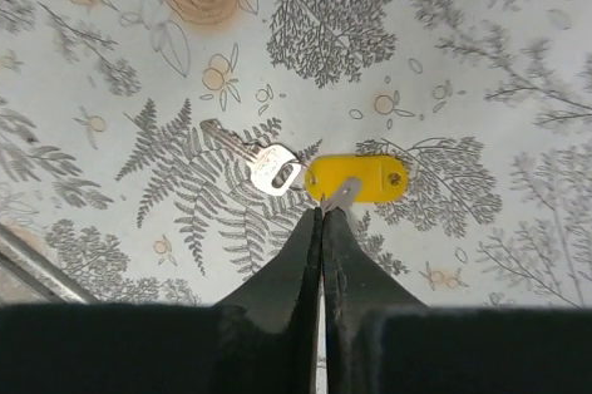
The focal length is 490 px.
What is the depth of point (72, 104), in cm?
24.5
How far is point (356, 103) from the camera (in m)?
0.230
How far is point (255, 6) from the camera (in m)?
0.220
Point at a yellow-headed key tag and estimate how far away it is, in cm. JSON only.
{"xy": [381, 175], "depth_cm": 23.6}
